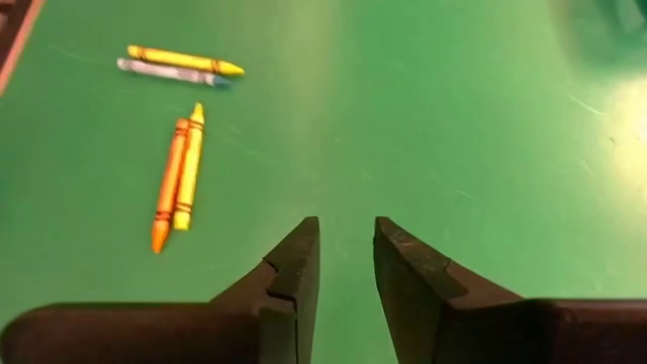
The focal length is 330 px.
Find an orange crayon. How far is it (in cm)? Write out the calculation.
Location: (176, 153)
Endpoints: (156, 253), (183, 118)
Span in the image = √((183 - 156)² + (253 - 118)²) = 138 px
Actual span ≈ 9.4 cm
Depth = focal length · actual span / span in the image = 330 · 9.4 / 138 = 22.5 cm
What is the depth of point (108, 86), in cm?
25.3
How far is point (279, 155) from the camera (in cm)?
23.1
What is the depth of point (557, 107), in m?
0.245
